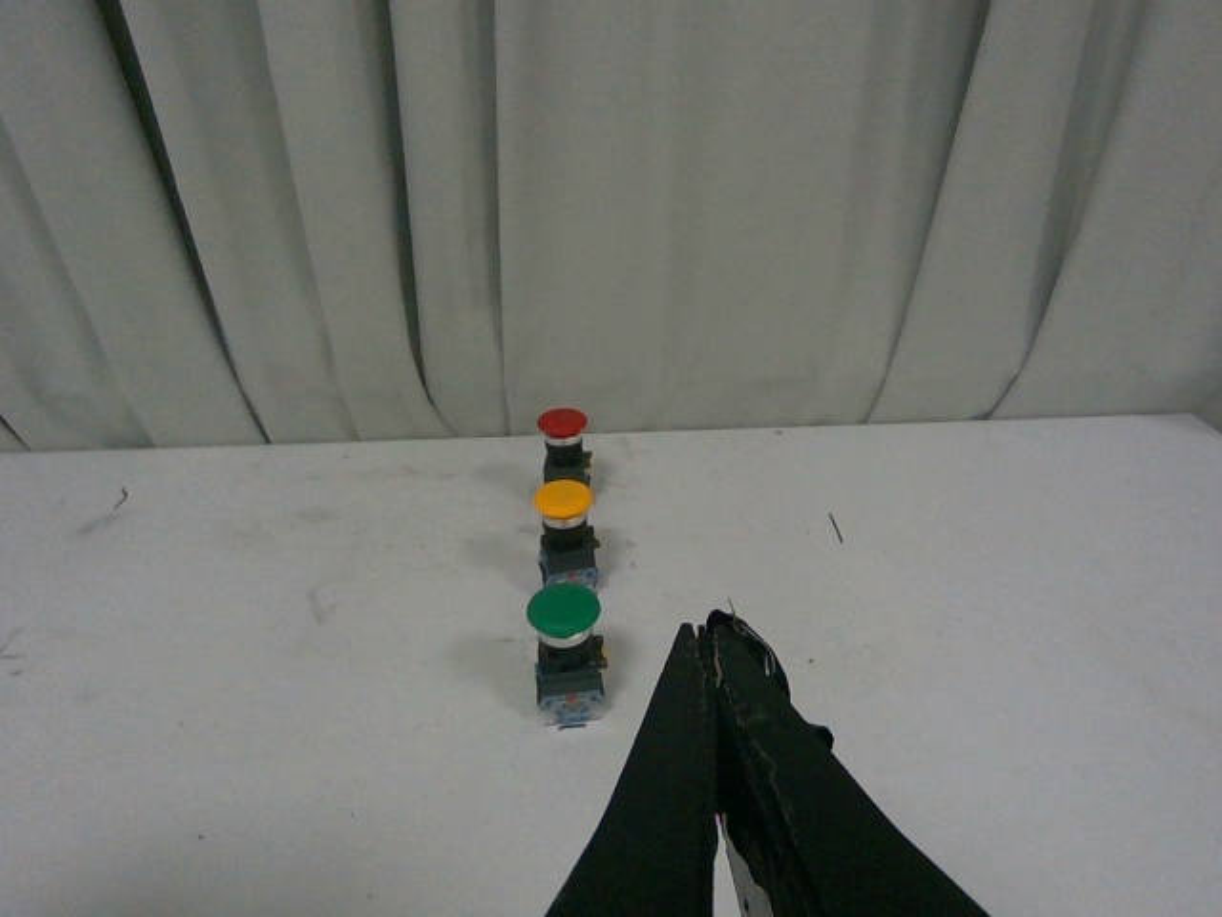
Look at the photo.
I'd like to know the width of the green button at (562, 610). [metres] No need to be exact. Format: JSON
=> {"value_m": 0.04}
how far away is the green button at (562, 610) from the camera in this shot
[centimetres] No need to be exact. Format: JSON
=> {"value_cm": 38}
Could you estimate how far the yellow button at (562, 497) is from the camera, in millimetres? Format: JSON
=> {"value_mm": 478}
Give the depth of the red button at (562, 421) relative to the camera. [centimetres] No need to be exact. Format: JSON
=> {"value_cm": 57}
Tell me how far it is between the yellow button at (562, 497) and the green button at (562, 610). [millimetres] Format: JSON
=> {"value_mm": 107}
